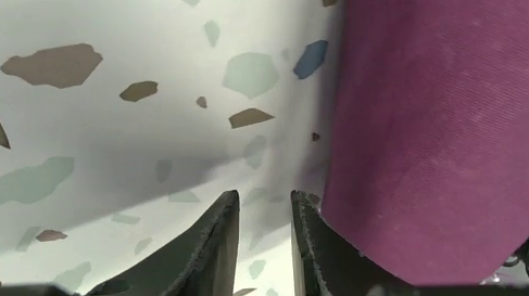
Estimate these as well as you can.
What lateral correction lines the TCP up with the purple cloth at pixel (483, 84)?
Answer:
62 millimetres right, roughly.
